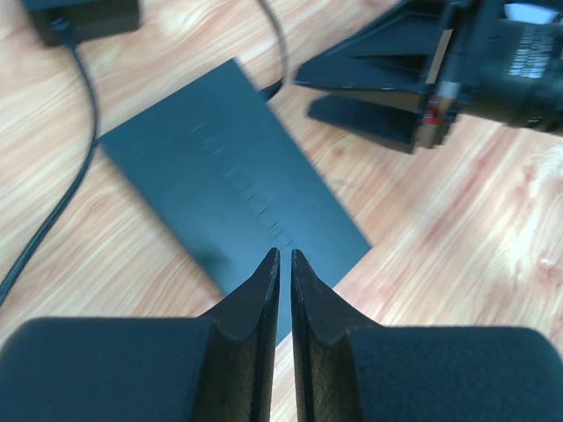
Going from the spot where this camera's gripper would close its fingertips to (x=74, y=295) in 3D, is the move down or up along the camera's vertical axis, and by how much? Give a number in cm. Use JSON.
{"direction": "down", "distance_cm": 2.7}

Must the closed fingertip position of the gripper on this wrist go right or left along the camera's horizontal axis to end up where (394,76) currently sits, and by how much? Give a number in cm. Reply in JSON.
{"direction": "right", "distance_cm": 6.3}

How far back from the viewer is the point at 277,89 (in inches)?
9.65

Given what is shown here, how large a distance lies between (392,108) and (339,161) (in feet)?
0.179

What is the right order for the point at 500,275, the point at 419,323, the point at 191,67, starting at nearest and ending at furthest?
the point at 191,67 < the point at 419,323 < the point at 500,275

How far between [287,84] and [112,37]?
0.394 ft

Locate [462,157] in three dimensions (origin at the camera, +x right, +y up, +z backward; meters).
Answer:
(0.166, 0.053, -0.323)

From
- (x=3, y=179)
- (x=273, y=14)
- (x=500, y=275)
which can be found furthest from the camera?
(x=500, y=275)

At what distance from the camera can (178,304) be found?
215 mm

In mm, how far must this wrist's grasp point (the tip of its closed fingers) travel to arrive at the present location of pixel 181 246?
80

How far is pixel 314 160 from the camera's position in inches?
10.30

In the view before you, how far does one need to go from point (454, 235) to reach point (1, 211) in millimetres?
332

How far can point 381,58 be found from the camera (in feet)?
0.655

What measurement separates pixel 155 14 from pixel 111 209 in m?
0.133

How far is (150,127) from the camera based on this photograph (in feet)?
0.636

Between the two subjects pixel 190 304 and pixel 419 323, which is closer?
pixel 190 304

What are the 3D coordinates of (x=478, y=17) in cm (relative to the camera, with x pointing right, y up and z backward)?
(10.4, 10.6, -18.4)

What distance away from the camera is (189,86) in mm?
204

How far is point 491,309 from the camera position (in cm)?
31.9

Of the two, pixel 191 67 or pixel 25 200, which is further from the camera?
pixel 191 67

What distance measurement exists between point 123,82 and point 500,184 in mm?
346

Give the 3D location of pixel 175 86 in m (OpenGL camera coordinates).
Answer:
(-0.074, 0.084, -0.227)

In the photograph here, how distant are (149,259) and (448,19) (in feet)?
0.713

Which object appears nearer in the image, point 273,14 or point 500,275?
point 273,14

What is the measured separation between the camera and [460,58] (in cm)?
18.3

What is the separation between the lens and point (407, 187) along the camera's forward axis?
295mm

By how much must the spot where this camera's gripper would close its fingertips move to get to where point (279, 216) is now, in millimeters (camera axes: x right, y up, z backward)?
(-4, 18, -71)
